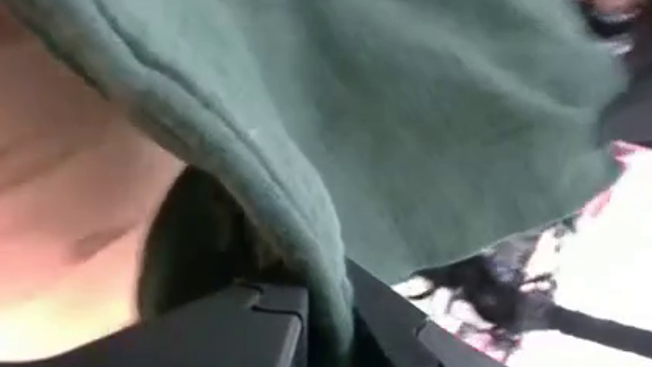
- Could you tell me how far apart the spot at pixel (632, 81) and the spot at pixel (291, 261) really are? No need to be exact. Don't use digits.
- twenty-one centimetres
- Is the spot at pixel (25, 69) or is the spot at pixel (632, 81) the farther one from the camera?
- the spot at pixel (632, 81)
- Compute the depth of the spot at pixel (291, 261) in camera coordinates. No need to be exact. Don't use digits.
- nine centimetres
- Guess how far the spot at pixel (180, 117) is from the lens. No need to be exact. Don't use digits.
- eight centimetres
